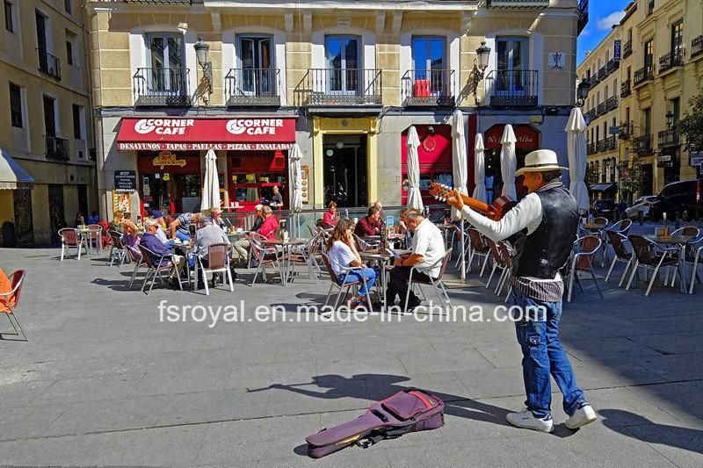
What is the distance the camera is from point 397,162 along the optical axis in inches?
699

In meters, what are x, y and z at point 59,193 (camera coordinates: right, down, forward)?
(-13.09, -1.81, 22.97)

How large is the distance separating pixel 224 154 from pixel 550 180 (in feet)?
49.6

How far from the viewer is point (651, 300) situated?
291 inches

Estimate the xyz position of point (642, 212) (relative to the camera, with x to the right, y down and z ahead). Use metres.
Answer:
(13.43, -0.97, 23.64)

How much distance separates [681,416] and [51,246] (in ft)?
70.8

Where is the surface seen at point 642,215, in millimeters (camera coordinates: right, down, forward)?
(13277, -841, 23375)

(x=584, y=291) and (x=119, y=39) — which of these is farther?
(x=119, y=39)

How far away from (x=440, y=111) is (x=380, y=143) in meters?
2.36

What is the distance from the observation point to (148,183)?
17.3 metres

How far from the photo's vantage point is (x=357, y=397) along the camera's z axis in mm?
4176

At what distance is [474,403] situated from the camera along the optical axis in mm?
4020

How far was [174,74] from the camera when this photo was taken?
1703cm

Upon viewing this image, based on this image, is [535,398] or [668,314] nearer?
[535,398]

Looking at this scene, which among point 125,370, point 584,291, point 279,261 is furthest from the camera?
point 279,261

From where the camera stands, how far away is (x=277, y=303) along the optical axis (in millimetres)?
7809

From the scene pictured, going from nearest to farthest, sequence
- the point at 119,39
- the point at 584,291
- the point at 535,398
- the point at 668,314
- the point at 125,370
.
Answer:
the point at 535,398 → the point at 125,370 → the point at 668,314 → the point at 584,291 → the point at 119,39

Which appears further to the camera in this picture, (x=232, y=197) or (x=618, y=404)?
(x=232, y=197)

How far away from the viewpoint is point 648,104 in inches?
1385

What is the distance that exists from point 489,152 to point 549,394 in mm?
15986

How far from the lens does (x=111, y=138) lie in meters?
16.8

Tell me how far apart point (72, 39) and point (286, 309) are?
23.6m

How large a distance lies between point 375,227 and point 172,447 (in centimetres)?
783
